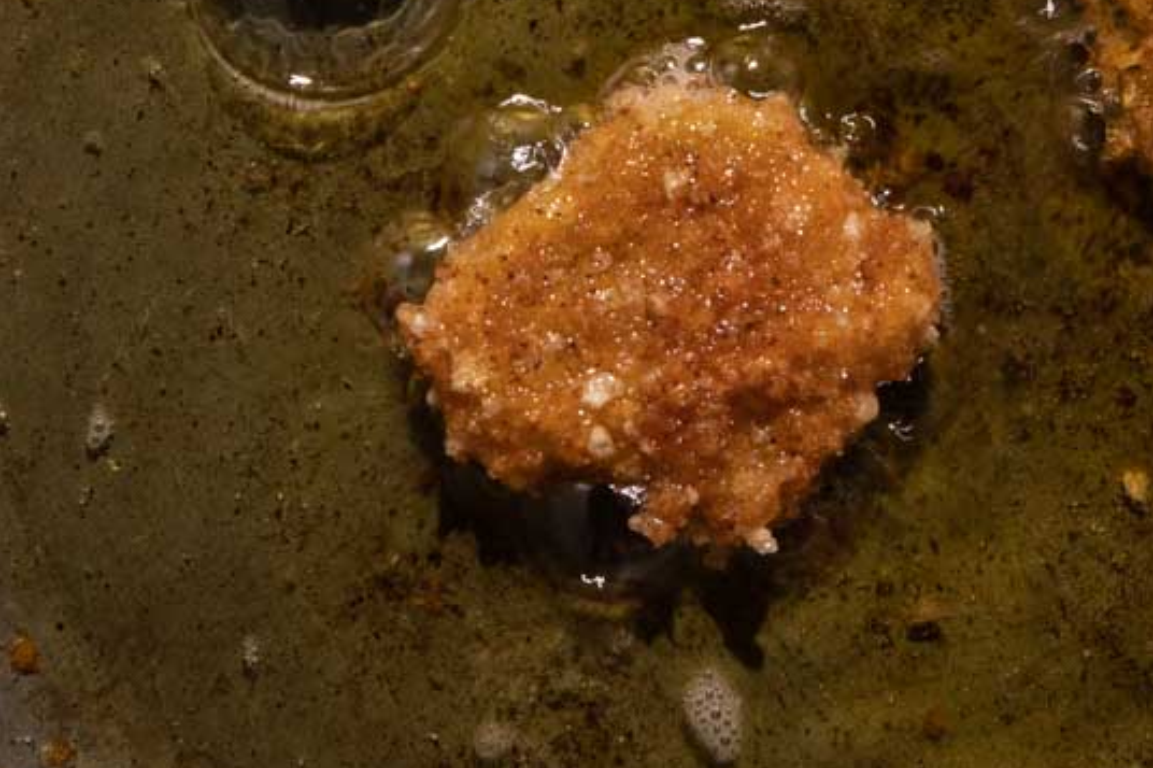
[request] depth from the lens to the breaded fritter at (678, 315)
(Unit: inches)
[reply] 12.7
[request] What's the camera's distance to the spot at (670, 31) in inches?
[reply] 13.1
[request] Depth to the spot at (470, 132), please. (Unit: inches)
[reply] 13.1
